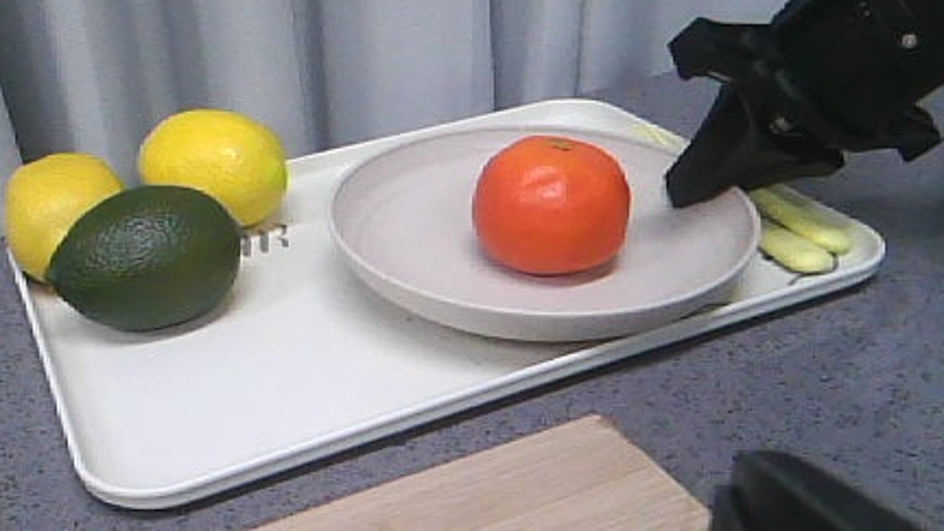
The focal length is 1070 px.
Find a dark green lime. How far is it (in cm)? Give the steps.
Pixel: (151, 258)
Endpoints: (53, 258), (239, 258)
Apparent size = 239 - 53 = 186 px
Actual size ≈ 8.1 cm
Depth = focal length · actual size / apparent size = 1070 · 8.1 / 186 = 46.6 cm
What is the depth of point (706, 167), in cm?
50.9
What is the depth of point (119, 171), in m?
0.65
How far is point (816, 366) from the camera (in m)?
0.44
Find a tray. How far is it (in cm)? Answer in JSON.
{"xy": [307, 368], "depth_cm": 45.9}
